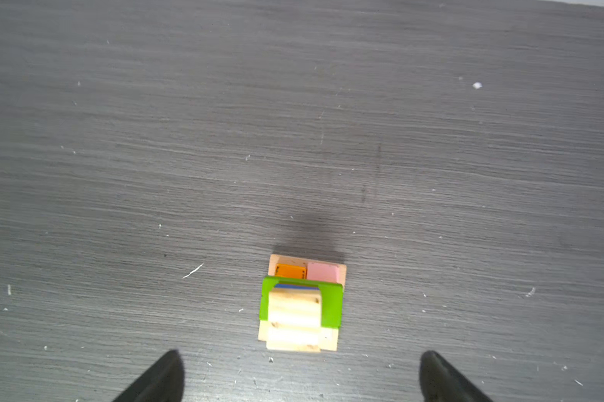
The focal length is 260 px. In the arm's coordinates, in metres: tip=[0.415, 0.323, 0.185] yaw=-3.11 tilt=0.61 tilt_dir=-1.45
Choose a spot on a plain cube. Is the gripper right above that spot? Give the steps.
Plain cube: pixel (295, 322)
Spot straight below the gripper: (304, 324)
Gap right in the image ~ -0.005 m
Gap up in the image ~ 0.001 m
Image right, in the arm's axes = (cos(yaw), sin(yaw)) = (cos(-3.11), sin(-3.11)) = (-1.000, -0.032)
Image up, in the arm's axes = (-sin(yaw), cos(yaw)) = (0.032, -1.000)
Move = gap right * image right + gap up * image up = -0.005 * (-1.000, -0.032) + 0.001 * (0.032, -1.000) = (0.005, -0.001) m
New position = tip + move = (0.415, 0.323) + (0.005, -0.001) = (0.420, 0.322) m
Length of the move = sqrt(0.005**2 + (-0.001)**2) = 0.005 m
Lined up (within 0.02 m)? 0.005 < 0.02, so yes
